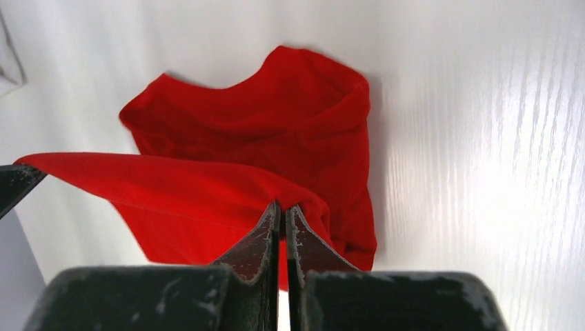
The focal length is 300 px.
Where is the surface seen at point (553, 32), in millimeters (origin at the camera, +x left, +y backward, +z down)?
(-153, -173, -80)

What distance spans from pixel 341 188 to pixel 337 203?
0.047 feet

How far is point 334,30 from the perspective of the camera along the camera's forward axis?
8.96 inches

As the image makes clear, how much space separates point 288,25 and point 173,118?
163 mm

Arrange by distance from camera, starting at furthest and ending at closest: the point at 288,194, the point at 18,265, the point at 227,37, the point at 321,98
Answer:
the point at 18,265
the point at 227,37
the point at 321,98
the point at 288,194

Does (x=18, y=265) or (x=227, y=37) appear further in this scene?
(x=18, y=265)

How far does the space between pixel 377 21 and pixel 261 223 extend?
0.582 ft

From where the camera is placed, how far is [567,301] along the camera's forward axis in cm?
21.0

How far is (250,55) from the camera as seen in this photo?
0.870ft

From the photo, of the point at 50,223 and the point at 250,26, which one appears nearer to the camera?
the point at 250,26

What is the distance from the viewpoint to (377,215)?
255mm

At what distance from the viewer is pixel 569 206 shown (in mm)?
193

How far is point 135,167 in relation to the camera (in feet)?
0.65

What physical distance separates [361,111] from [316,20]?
0.08m

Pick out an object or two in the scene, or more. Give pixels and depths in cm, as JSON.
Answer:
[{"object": "red shirt", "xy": [207, 193], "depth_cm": 17.1}]

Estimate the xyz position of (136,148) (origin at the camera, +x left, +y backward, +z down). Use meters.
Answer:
(0.196, -0.372, -0.024)

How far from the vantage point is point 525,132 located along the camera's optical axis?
7.58 inches

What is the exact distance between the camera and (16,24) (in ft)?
1.36
